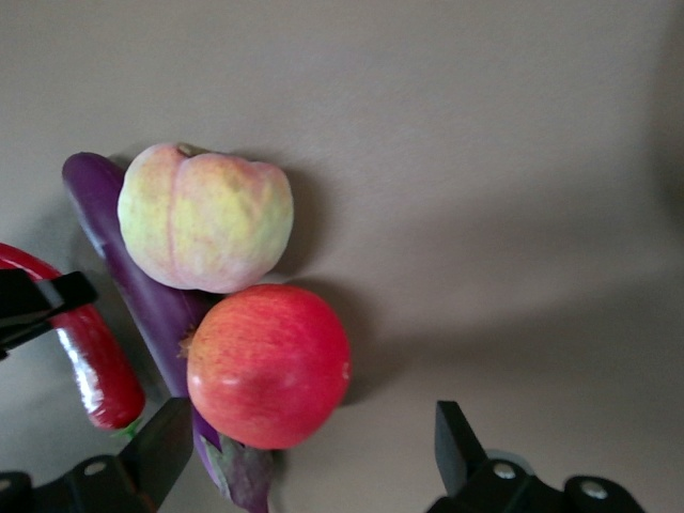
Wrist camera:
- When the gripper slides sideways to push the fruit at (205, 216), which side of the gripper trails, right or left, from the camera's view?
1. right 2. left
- 1. right
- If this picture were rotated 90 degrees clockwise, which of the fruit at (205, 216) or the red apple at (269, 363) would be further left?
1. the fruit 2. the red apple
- 2. the red apple
